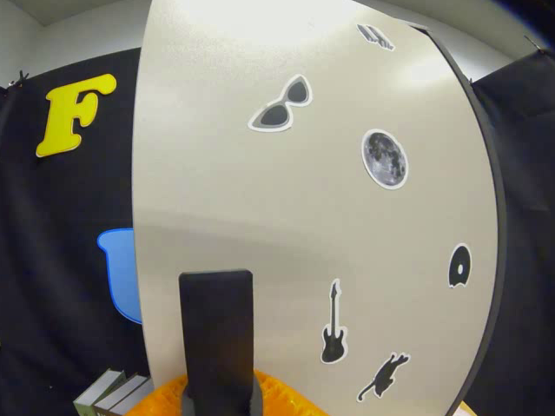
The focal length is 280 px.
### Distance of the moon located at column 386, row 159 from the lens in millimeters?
176mm

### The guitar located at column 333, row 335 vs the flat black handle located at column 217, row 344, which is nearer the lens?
the flat black handle

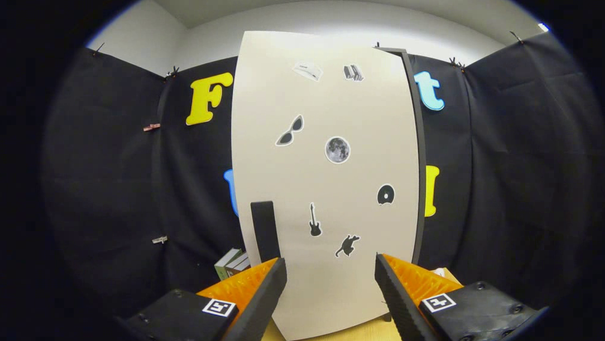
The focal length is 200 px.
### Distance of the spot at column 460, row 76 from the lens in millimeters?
725mm

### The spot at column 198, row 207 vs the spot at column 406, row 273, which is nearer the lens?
the spot at column 406, row 273

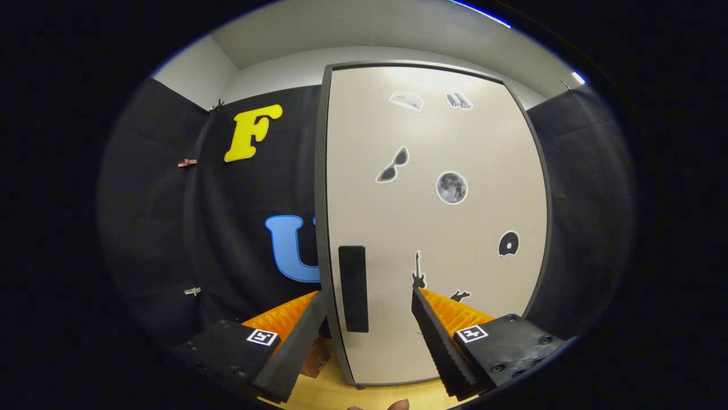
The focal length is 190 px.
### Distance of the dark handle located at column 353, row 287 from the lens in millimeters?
233mm

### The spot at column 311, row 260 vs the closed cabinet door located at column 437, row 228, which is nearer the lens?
the closed cabinet door located at column 437, row 228

